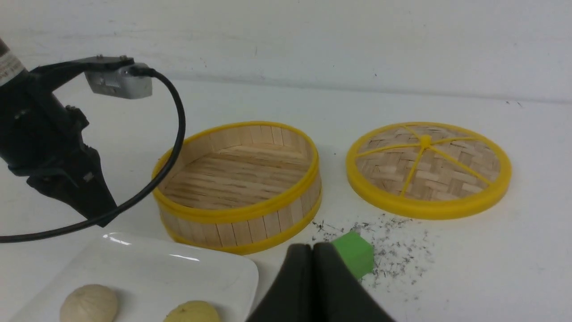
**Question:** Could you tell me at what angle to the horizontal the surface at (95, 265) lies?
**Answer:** roughly 2 degrees

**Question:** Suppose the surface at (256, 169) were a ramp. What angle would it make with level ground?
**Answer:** roughly 4 degrees

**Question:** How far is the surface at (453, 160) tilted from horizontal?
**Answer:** roughly 9 degrees

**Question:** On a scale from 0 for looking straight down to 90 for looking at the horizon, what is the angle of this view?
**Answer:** roughly 58 degrees

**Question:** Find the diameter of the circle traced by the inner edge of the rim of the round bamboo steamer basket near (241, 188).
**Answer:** roughly 21 centimetres

